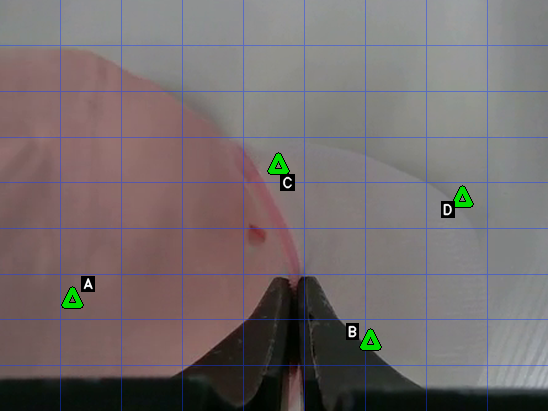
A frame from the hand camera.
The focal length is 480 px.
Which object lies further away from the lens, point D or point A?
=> Between point D and point A, the greater distance from the camera belongs to point A.
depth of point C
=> The range from the camera to point C is 30.4 cm.
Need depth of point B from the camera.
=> Along the camera's viewing axis, point B is 27.1 cm out.
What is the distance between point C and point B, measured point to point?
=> Between point C and point B, the distance is 12.0 cm.
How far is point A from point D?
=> The Euclidean distance from point A to point D measures 25.8 cm.
